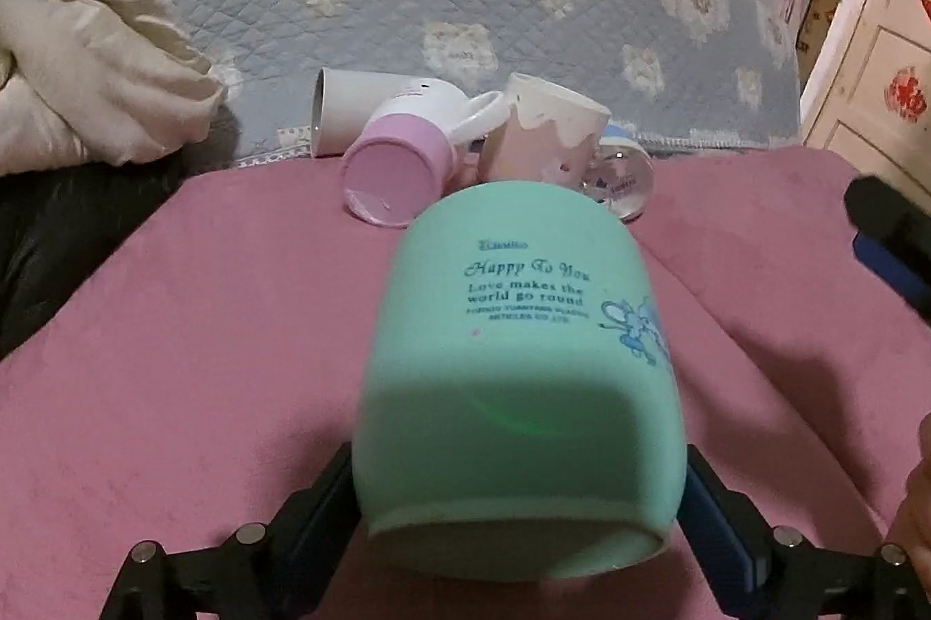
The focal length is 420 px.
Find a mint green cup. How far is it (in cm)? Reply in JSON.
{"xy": [519, 437], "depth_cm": 7.2}
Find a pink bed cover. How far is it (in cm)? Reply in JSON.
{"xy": [188, 390], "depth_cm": 13.0}
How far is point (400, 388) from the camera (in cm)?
8.2
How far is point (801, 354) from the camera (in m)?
0.265
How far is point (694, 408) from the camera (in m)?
0.204
